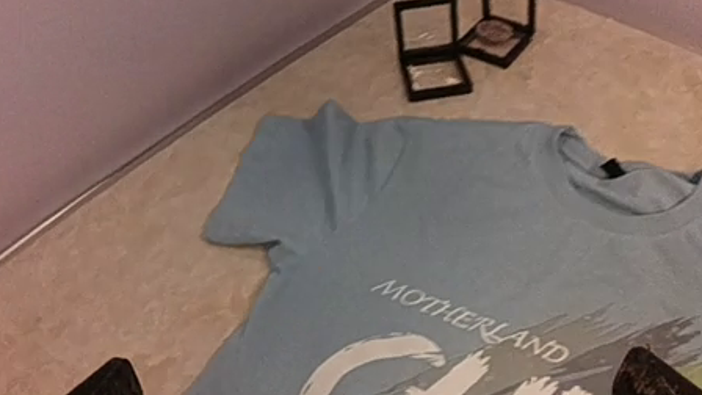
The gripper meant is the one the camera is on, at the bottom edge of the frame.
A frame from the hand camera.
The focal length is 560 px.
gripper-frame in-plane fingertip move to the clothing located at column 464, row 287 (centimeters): right 7.3, then down 21.0
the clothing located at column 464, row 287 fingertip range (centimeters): 33.3
